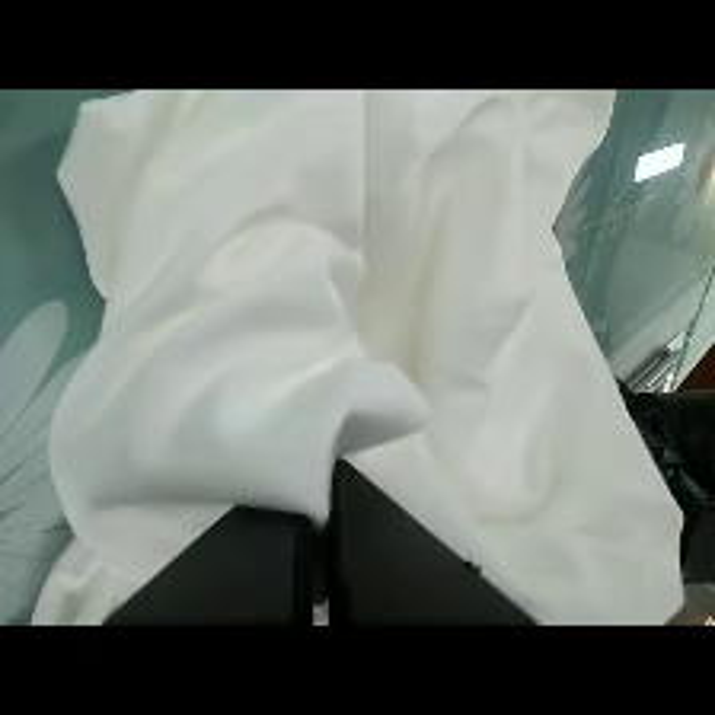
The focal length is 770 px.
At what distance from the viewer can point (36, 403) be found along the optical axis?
0.599 feet

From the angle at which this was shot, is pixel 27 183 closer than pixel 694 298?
Yes

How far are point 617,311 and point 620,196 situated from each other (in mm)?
113

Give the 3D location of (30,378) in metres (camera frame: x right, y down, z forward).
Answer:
(-0.071, 0.002, 0.179)

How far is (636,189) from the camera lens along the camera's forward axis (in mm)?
482

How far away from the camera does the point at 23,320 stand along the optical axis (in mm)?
172

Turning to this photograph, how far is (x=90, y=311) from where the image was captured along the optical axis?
0.608ft

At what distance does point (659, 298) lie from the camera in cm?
63.6

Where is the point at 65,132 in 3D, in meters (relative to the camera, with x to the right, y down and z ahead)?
(-0.057, -0.051, 0.163)

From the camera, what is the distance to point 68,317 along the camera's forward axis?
0.181 meters

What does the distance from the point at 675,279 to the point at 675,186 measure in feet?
0.424

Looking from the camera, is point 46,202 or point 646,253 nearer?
point 46,202

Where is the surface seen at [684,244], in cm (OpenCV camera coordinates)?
(28.9, -10.4, 63.1)

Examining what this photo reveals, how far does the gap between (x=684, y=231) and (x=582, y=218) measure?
23.5cm

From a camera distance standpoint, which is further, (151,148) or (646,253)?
(646,253)

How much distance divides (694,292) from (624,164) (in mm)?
338

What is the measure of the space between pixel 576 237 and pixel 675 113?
126 millimetres

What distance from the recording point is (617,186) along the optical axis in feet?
1.484

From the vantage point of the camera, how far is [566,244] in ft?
1.393

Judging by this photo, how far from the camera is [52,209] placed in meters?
0.168

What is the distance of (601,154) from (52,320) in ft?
1.097
